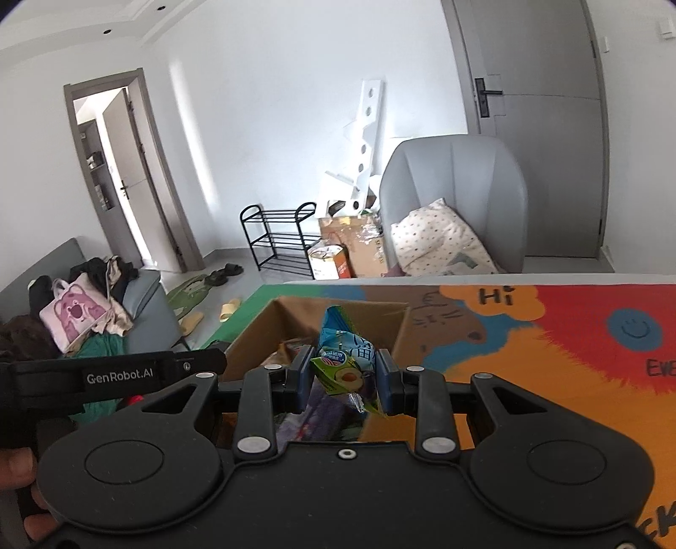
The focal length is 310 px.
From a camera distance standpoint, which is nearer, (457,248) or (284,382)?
(284,382)

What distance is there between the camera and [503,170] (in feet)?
2.680

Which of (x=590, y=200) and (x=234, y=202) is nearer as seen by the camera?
(x=590, y=200)

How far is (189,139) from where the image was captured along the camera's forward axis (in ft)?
7.584

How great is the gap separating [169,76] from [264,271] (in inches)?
78.65

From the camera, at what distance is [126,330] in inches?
49.66

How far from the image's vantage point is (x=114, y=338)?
4.029 ft

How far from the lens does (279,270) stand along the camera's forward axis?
2365 millimetres

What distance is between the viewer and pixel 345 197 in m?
1.907

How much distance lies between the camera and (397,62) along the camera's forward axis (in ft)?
4.879

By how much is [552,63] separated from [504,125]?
20.16 inches

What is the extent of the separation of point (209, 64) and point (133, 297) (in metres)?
1.835

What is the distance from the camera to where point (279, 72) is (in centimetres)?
175.6

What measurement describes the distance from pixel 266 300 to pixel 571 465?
1.805 feet

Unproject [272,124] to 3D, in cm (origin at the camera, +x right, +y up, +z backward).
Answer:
(-52.6, 108.4, -198.8)

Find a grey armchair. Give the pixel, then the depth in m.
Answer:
[456,185], 0.944 m

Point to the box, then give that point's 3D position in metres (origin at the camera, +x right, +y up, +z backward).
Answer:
(270, 320), at (-0.083, -0.045, -0.334)

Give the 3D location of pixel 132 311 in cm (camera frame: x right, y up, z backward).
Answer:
(-108.8, -16.7, -132.1)

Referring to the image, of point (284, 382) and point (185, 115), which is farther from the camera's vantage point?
point (185, 115)
